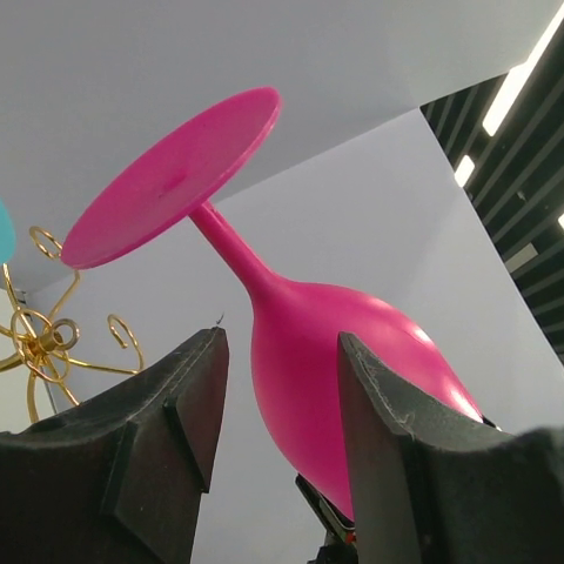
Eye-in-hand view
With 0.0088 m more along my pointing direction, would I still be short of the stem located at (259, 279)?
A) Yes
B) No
A) Yes
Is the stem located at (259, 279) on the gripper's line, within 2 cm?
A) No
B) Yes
B) Yes
